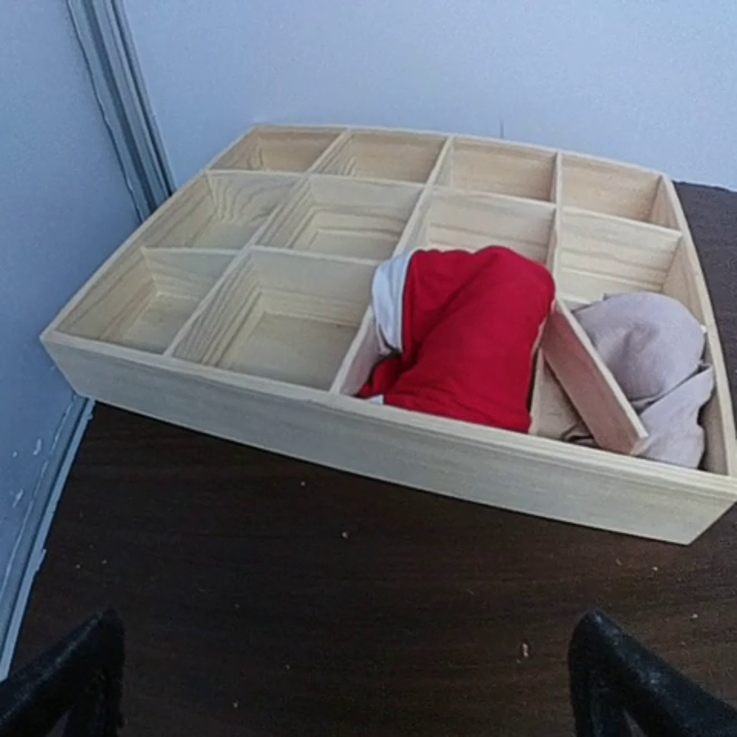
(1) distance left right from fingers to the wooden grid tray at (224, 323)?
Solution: Around 2.6 inches to the left.
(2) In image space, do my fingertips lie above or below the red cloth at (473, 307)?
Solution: In the 2D image, the fingertips are below the red cloth at (473, 307).
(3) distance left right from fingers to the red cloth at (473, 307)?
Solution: Around 2.0 inches to the right.
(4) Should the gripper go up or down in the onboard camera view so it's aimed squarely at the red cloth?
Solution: It has to go up to point at the red cloth.
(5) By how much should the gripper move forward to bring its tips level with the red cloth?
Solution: 5.4 inches along the approach axis.
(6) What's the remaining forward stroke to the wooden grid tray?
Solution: 7.5 inches in the pointing direction.
